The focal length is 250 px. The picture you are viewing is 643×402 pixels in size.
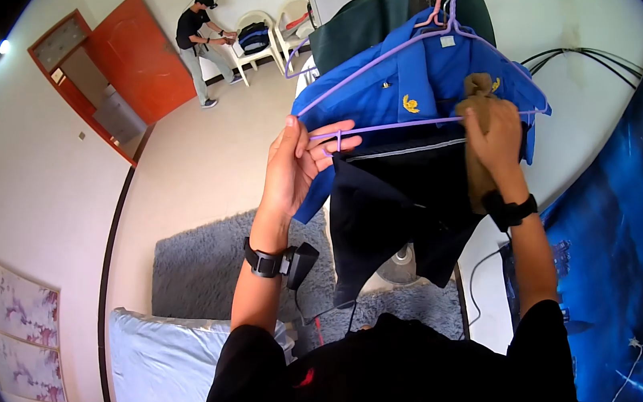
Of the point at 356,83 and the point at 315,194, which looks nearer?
the point at 356,83

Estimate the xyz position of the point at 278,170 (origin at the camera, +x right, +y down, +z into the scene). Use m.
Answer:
(-0.048, -0.034, 0.275)

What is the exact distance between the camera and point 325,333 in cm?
125.1

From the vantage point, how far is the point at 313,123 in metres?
0.336

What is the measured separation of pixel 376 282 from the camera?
1341mm

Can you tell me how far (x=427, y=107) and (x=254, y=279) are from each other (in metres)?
0.339

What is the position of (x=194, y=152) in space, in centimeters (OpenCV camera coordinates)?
(-138.4, -54.6, 239.8)

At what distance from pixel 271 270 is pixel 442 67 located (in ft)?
1.256

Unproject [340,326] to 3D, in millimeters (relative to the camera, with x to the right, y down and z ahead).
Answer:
(103, 705, 1257)

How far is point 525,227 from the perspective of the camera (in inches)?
10.44

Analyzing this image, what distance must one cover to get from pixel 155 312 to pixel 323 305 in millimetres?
1537

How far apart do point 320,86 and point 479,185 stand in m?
0.298

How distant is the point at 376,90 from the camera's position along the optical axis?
318mm

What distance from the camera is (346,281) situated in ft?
2.249

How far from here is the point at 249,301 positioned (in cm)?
31.8

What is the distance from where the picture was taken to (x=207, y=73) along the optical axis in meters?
2.564

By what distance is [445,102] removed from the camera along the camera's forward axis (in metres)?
0.353

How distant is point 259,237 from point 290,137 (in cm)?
13.2

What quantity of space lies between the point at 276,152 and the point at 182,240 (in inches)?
76.92
